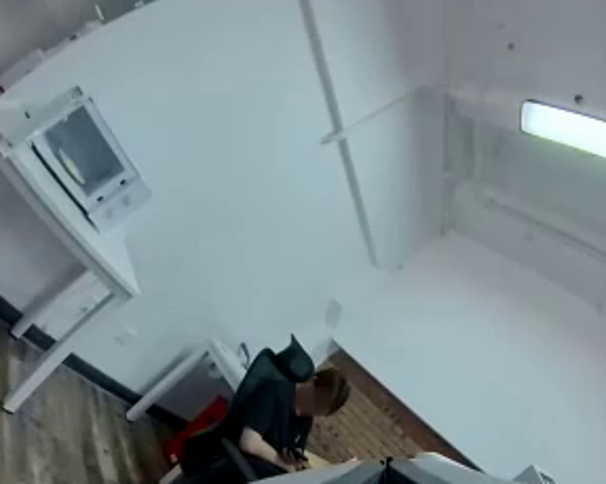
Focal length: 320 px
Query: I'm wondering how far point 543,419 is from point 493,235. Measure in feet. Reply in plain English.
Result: ~5.8 feet
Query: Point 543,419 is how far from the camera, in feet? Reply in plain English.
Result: Roughly 5.1 feet from the viewpoint.
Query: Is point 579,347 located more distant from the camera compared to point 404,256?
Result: No.
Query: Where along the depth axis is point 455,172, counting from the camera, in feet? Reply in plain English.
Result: It's roughly 9.1 feet from the lens.
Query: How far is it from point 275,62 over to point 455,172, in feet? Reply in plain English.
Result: About 6.2 feet.
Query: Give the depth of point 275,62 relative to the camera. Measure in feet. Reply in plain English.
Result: I'd say 5.7 feet.
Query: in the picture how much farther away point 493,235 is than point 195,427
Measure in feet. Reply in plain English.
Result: It's 2.7 feet deeper.
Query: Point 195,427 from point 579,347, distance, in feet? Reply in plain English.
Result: Around 9.5 feet, point to point.
